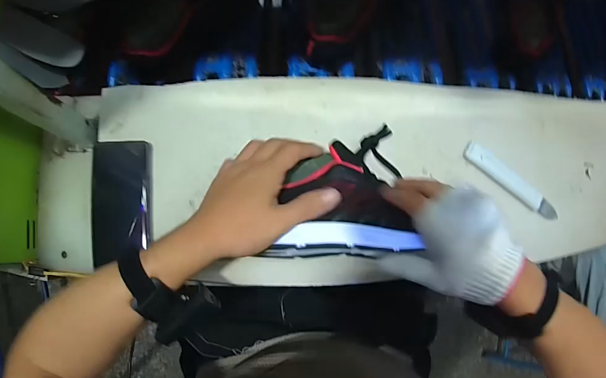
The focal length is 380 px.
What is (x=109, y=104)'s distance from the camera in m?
0.436

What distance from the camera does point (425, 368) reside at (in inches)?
21.61

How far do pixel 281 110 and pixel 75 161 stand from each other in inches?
11.02

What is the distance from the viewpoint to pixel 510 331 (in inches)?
12.77

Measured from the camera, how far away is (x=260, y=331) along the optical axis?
518 millimetres

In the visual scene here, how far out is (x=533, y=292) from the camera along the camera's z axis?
0.310m

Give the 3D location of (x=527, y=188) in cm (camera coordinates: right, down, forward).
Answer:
(30.2, 0.8, 44.7)

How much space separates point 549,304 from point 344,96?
339 millimetres

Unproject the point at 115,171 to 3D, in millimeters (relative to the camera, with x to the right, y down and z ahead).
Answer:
(-365, -23, 672)

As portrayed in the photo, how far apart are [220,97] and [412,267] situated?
11.63 inches

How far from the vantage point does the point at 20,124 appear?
424 millimetres

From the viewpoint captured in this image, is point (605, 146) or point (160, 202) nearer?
point (160, 202)

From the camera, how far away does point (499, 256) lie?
1.025 ft

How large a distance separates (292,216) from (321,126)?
156 millimetres

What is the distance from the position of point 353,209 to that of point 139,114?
0.940 ft

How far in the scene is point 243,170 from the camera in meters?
0.347

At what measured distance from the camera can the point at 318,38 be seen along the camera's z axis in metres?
0.451

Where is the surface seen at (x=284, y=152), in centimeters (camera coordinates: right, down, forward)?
(-1.7, -3.4, 35.7)

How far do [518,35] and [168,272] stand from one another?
0.570 metres
